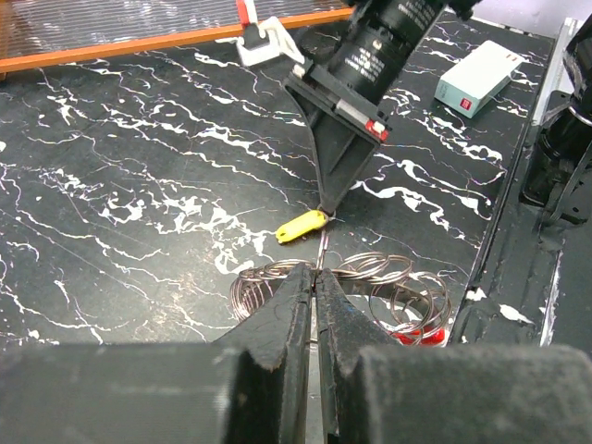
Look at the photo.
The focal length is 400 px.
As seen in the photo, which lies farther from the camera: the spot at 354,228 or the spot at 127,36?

the spot at 127,36

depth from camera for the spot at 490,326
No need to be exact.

approx. 337 millimeters

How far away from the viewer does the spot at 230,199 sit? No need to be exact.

approx. 413 millimeters

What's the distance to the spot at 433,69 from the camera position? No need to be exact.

approx. 530 millimeters

